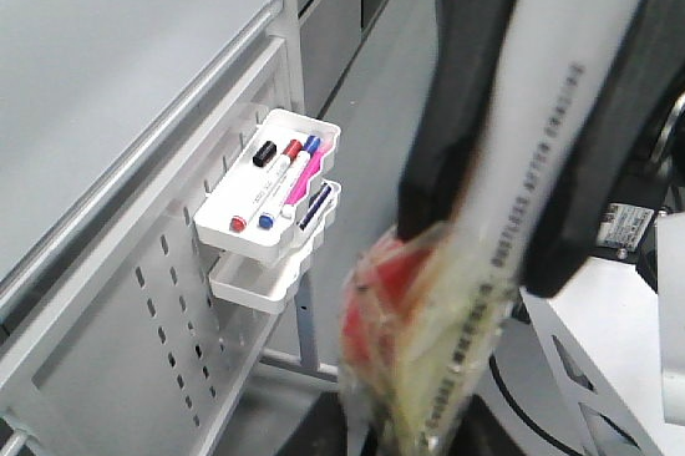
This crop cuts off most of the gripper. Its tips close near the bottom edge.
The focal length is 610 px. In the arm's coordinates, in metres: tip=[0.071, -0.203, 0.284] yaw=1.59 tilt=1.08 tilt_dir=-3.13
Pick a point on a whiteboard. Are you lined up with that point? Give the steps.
Whiteboard: pixel (95, 59)
Spot straight below the gripper: (397, 436)
Error right in the image ≈ -0.190 m
Error up in the image ≈ 0.306 m
Image right, in the arm's axes = (cos(yaw), sin(yaw)) = (cos(1.59), sin(1.59)) = (-0.019, 1.000)
Image up, in the arm's axes = (-sin(yaw), cos(yaw)) = (-1.000, -0.019)
Move = error right × image right + error up × image up = -0.190 × (-0.019, 1.000) + 0.306 × (-1.000, -0.019) = (-0.302, -0.196) m
Goal = tip + move = (0.071, -0.203) + (-0.302, -0.196) = (-0.231, -0.399) m
Distance to move = √((-0.302)² + (-0.196)²) = 0.360 m
Lined up (within 0.02 m)? 0.360 ≥ 0.02, so no
